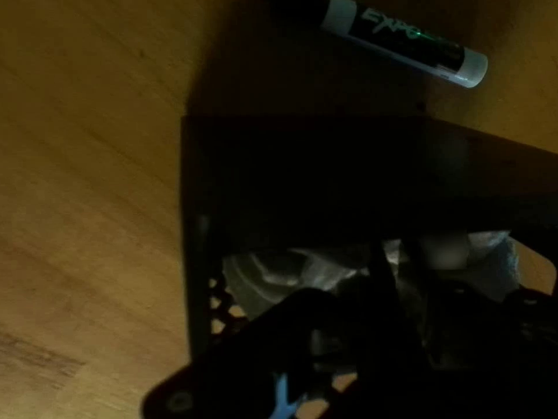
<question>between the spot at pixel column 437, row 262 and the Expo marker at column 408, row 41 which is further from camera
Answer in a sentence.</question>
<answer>My answer is the Expo marker at column 408, row 41.</answer>
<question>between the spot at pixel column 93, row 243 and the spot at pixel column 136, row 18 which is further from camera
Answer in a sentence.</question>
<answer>My answer is the spot at pixel column 93, row 243.</answer>
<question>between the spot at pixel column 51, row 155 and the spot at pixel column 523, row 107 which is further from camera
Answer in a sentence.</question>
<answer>My answer is the spot at pixel column 523, row 107.</answer>
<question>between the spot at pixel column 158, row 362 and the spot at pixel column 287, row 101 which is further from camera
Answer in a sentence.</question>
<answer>My answer is the spot at pixel column 158, row 362.</answer>
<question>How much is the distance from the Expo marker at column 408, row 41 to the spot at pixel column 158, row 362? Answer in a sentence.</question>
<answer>It comes to 0.226 m.</answer>
